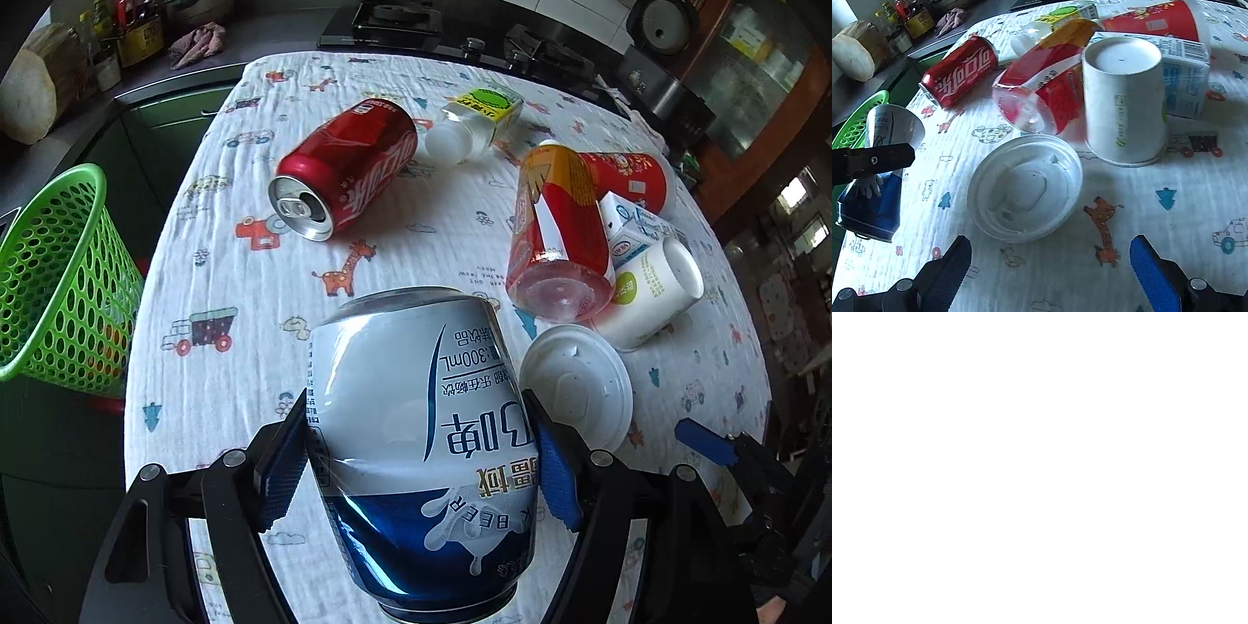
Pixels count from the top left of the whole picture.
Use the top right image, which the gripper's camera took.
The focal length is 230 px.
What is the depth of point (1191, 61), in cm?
13.4
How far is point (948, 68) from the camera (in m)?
0.26
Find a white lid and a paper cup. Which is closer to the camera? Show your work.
White lid: pixel (1025, 186), depth ≈ 19.0 cm
Paper cup: pixel (1124, 102), depth ≈ 13.0 cm
Comparison: 13.0 < 19.0
Answer: paper cup
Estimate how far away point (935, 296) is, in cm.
7.2
